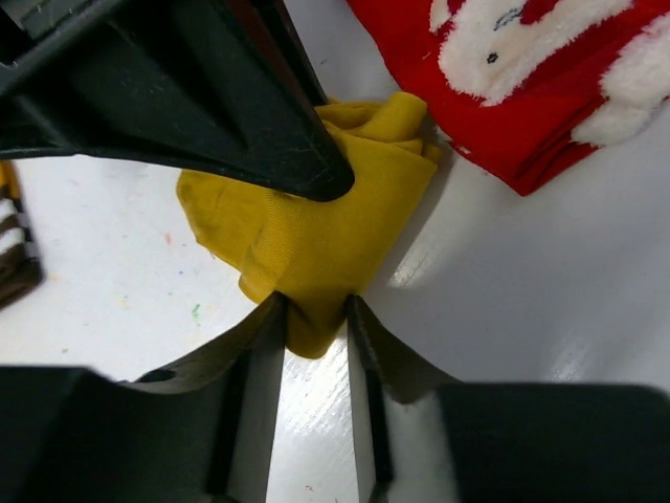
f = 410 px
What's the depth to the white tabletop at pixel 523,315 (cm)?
around 14.1 cm

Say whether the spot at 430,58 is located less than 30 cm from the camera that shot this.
yes

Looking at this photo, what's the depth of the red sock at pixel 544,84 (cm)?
around 12.6 cm

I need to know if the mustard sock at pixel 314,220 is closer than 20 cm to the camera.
yes

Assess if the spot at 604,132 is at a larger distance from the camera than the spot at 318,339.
no

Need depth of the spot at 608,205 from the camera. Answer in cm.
around 13.0 cm

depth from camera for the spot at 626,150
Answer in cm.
around 12.8 cm

